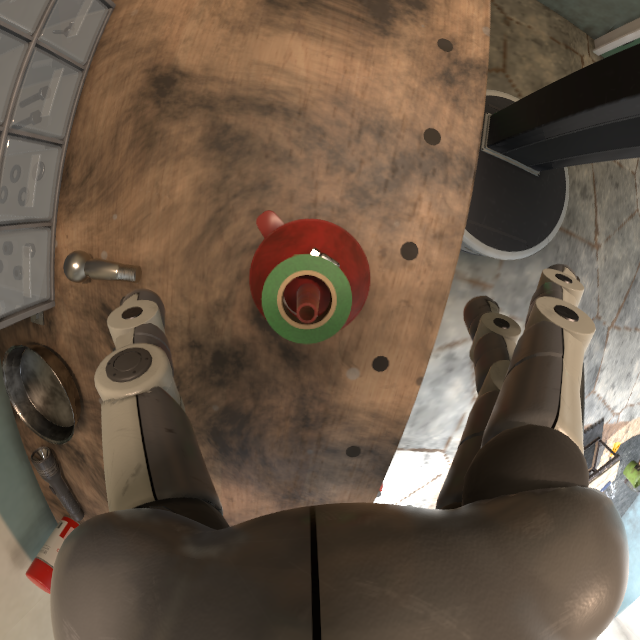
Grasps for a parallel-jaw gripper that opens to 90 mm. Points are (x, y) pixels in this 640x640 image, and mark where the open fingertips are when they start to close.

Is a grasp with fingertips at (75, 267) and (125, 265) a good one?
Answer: No

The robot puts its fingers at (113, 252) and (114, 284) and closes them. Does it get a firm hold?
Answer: Yes

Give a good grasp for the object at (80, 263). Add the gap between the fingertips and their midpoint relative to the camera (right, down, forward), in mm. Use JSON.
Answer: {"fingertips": [[106, 247], [108, 288]], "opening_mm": 45, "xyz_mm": [-228, -55, 285]}

